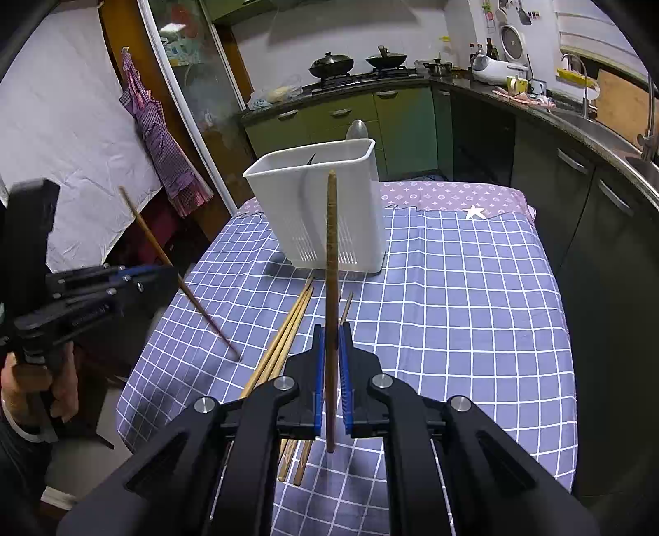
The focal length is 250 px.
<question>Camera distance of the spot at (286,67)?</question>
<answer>1.51m</answer>
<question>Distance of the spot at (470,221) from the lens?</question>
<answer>0.34m</answer>
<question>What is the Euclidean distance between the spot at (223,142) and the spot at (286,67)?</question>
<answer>0.96m</answer>
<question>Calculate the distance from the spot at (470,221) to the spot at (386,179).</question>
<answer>1.57m</answer>
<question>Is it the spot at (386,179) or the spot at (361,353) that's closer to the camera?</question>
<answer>The spot at (361,353)</answer>
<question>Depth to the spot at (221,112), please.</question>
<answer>1.22m</answer>
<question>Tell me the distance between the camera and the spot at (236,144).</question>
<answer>1.38m</answer>
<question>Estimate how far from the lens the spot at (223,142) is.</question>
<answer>1.24m</answer>
